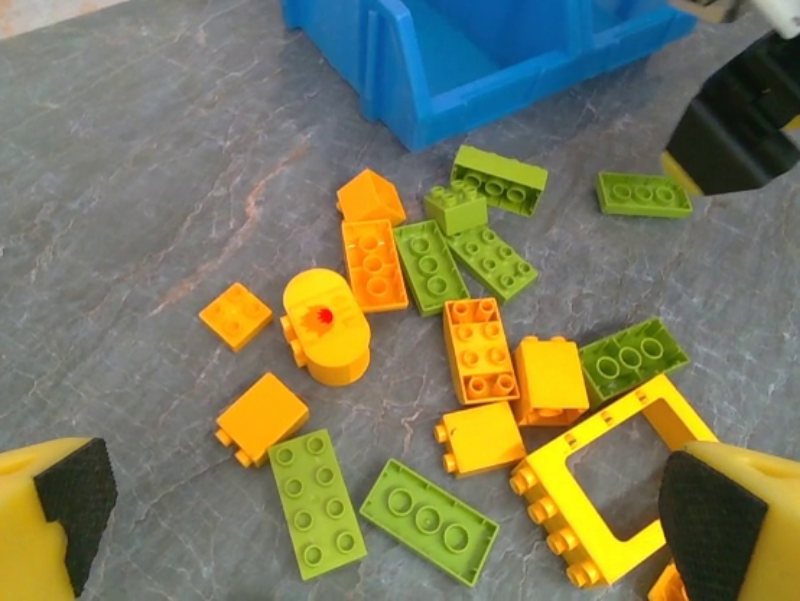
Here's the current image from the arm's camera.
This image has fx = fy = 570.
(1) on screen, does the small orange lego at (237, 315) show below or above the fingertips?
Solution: above
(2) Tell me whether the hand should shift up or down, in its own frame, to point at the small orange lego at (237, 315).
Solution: down
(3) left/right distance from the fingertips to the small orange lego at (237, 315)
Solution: 0.090 metres to the left
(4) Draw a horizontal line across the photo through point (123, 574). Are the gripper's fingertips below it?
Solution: no
